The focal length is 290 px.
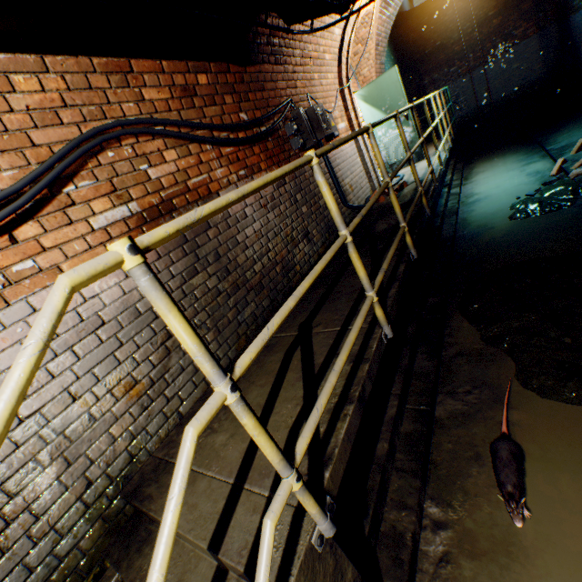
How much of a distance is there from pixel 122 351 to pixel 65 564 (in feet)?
3.83

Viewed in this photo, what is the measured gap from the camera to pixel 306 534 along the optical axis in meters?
1.14

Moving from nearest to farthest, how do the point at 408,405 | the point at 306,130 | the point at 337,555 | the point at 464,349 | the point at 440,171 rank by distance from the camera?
1. the point at 337,555
2. the point at 408,405
3. the point at 464,349
4. the point at 306,130
5. the point at 440,171

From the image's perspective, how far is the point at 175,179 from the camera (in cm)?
254

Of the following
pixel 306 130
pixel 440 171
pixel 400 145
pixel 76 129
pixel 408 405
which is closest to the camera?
pixel 76 129

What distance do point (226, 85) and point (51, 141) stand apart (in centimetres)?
199

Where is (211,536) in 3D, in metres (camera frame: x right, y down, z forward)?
(-0.36, 1.11, 1.32)

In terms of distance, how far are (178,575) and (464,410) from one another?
217 centimetres

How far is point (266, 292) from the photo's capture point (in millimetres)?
3252

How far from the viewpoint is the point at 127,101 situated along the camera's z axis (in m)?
2.23

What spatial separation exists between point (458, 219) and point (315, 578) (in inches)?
236

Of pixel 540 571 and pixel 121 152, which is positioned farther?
pixel 121 152

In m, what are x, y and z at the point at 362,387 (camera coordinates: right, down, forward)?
(0.41, 0.56, 1.69)

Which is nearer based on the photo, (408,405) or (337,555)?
(337,555)

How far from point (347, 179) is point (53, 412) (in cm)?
537

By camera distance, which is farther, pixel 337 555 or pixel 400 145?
pixel 400 145

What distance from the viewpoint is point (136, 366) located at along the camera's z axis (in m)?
2.07

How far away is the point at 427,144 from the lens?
9305 millimetres

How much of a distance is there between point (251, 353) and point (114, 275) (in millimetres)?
1522

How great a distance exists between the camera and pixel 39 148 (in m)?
1.78

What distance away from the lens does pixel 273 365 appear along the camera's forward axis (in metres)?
2.31

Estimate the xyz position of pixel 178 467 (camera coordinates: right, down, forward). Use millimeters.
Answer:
(-299, 472, 776)

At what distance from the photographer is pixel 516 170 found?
6422mm
